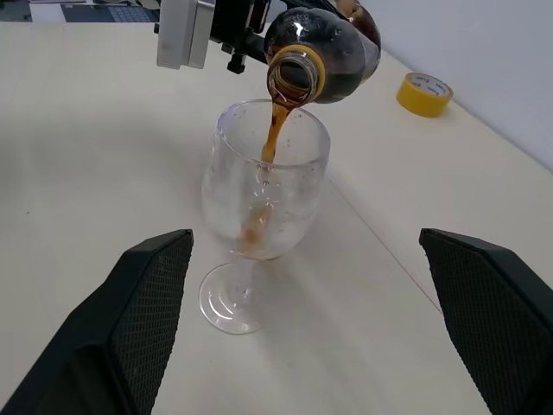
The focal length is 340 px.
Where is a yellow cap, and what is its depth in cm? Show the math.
Position in the image: (423, 94)
Edges: (401, 84), (445, 105)
Size in pixels = sqrt((445 - 401)^2 + (105 - 84)^2) = 49 px
True size ≈ 8.1 cm
Depth = focal length * true size / size in pixels = 340 * 8.1 / 49 = 56.2 cm
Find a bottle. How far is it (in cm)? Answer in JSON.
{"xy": [321, 52], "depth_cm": 16.8}
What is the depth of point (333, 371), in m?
0.268
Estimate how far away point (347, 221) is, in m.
0.380
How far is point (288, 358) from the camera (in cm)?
26.8
